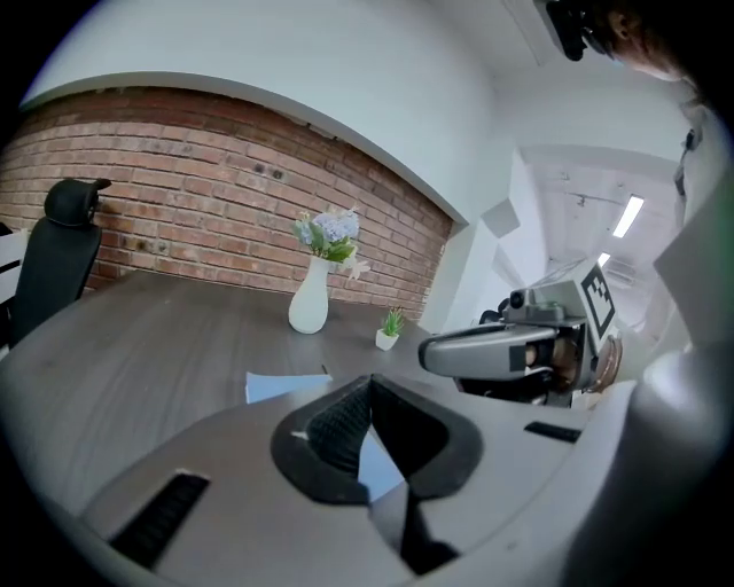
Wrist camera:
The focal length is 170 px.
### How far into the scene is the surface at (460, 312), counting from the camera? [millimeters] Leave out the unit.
1151

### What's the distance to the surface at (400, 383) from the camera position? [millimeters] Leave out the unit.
86

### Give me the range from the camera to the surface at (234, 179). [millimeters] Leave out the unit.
456

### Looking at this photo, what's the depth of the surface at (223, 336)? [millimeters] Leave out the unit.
300

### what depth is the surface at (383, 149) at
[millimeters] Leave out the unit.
572

